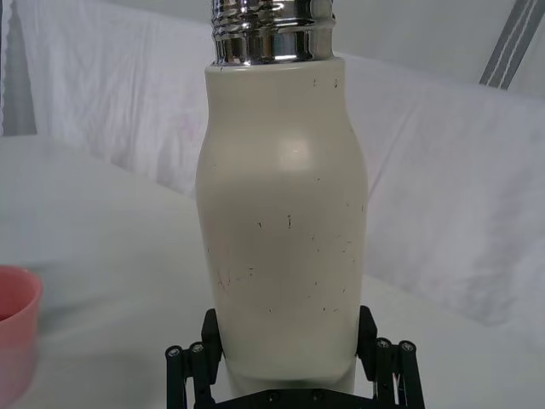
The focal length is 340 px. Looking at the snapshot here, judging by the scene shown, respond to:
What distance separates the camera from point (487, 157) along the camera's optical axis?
460 millimetres

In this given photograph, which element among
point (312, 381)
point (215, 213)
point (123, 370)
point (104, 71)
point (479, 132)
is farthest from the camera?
point (104, 71)

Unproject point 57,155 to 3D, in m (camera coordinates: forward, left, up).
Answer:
(0.686, 0.450, 0.112)

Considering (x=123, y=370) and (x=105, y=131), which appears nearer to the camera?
(x=123, y=370)

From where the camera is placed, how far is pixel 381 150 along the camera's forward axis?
0.512 meters

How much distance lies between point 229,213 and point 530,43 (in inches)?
26.72

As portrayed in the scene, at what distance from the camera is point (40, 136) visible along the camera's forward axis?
757mm

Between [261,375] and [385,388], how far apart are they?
5.2 centimetres

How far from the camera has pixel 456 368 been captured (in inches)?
15.21

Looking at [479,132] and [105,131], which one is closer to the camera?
[479,132]

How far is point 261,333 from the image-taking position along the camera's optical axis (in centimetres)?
13.7

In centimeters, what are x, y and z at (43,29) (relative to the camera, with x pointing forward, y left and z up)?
(74.6, 52.2, 40.5)

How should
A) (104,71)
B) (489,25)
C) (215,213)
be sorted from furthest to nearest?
(104,71) → (489,25) → (215,213)

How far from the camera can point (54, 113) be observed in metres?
0.804

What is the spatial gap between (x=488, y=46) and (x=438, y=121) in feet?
0.768

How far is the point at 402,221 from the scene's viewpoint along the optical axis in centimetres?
53.0

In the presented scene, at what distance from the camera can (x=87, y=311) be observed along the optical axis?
33.6cm

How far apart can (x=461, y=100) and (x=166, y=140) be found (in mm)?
534

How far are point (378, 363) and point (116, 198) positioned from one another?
21.57 inches

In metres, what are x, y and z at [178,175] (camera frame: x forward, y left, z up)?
(0.701, 0.204, 0.073)

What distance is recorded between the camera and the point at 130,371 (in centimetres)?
28.8

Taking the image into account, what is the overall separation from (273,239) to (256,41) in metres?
0.063

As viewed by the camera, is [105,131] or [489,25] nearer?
[489,25]
